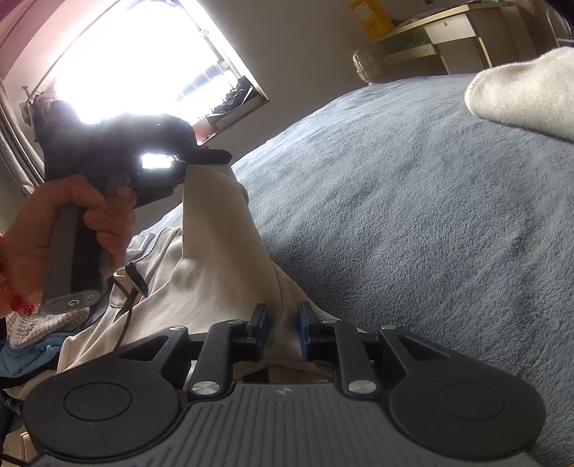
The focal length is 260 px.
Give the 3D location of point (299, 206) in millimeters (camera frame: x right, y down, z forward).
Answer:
(16, -42, 274)

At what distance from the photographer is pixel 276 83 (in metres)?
1.315

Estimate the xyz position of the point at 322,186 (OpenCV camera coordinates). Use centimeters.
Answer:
(4.0, -6.4, 28.1)

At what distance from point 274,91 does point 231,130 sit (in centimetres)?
34.1

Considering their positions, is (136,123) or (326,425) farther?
(136,123)

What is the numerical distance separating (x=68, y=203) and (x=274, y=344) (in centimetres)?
17.1

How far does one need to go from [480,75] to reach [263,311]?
31.8cm

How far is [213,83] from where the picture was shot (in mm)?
1868

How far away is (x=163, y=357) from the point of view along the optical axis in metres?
0.067

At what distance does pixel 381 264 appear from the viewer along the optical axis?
148 mm

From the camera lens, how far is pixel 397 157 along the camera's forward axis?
237 millimetres

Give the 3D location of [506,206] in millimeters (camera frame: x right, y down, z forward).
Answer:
(129, -23, 114)

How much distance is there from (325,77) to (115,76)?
6.205 ft

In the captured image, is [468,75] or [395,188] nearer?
[395,188]

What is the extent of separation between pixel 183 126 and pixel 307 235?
5.34 inches

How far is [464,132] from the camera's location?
0.658 feet

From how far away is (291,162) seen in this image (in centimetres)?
42.8

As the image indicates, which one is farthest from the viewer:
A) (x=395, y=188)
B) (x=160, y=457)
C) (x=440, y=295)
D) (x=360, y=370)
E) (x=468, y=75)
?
(x=468, y=75)

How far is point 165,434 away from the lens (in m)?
0.039

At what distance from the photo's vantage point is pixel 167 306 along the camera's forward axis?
8.78 inches

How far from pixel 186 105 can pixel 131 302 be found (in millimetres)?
2111

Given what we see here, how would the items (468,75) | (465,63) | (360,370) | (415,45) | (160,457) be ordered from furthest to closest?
(415,45)
(465,63)
(468,75)
(360,370)
(160,457)
